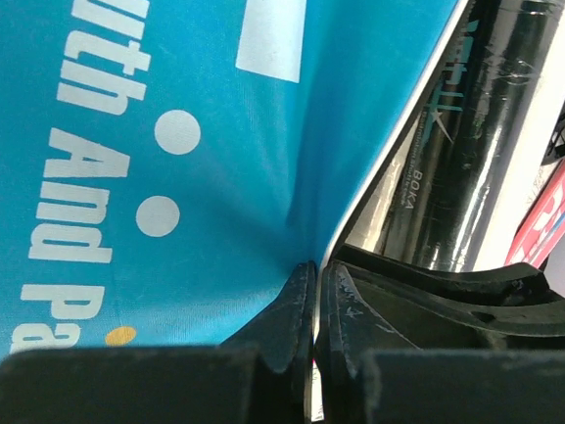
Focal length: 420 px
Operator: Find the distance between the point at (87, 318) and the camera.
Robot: 131 millimetres
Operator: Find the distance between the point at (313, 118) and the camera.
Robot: 134 millimetres
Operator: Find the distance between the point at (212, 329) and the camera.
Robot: 147 millimetres
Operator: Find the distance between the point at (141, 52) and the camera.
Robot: 112 millimetres
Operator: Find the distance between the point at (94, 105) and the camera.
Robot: 112 millimetres
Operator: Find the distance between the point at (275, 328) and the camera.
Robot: 82 millimetres
